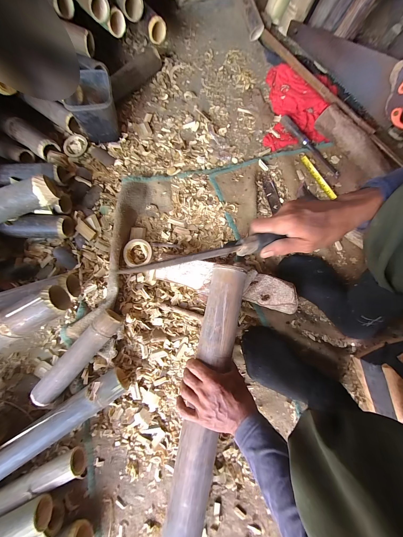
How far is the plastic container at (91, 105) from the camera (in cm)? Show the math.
Edge pixels: (82, 68), (96, 143)
True size ≈ 21.3 cm
Size in the image = sqrt((96 - 82)^2 + (143 - 68)^2) = 76 px
Focal length ≈ 200 px
Depth = focal length * true size / size in the image = 200 * 21.3 / 76 = 56.1 cm
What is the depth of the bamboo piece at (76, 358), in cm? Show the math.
Edge pixels: (116, 314), (34, 404)
True size ≈ 27.1 cm
Size in the image = sqrt((116 - 34)^2 + (404 - 314)^2) = 122 px
Depth = focal length * true size / size in the image = 200 * 27.1 / 122 = 44.4 cm
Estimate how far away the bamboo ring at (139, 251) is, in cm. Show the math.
Edge pixels: (123, 253), (152, 253)
True size ≈ 7.5 cm
Size in the image = 152 - 123 = 29 px
Depth = focal length * true size / size in the image = 200 * 7.5 / 29 = 51.7 cm
